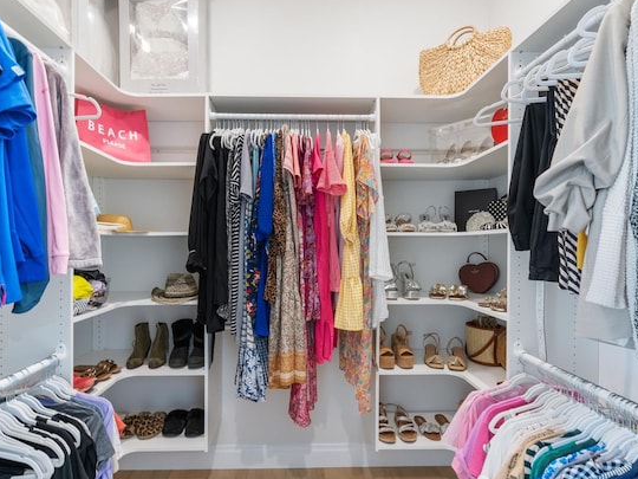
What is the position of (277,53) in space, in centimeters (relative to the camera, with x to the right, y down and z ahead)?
(-27, -115, 217)

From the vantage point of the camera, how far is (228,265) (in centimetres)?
158

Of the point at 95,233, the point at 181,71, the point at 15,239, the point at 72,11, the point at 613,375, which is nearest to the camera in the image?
the point at 15,239

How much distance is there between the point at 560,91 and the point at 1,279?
1534 millimetres

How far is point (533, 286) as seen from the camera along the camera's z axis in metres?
1.44

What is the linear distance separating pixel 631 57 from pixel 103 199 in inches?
91.6

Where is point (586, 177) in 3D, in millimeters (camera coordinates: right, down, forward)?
(578, -133, 789)

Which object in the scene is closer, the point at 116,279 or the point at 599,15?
the point at 599,15

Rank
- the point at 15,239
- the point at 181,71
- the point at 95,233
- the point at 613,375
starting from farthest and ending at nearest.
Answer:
the point at 181,71, the point at 613,375, the point at 95,233, the point at 15,239

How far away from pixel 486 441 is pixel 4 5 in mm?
2034

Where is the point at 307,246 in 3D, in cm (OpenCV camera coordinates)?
(-6, 3, 163)

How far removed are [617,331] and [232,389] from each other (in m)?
1.91

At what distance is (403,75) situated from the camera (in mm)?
2220

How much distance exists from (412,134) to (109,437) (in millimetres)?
2135

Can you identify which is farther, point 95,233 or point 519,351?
point 519,351

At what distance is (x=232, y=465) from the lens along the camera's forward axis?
2.06 metres

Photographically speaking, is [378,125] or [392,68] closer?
[378,125]

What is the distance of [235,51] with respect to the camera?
2147mm

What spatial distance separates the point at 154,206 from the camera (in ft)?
6.87

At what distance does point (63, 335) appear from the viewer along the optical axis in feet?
4.09

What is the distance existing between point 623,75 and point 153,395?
8.09ft

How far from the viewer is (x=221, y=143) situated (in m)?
1.63

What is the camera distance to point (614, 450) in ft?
2.96
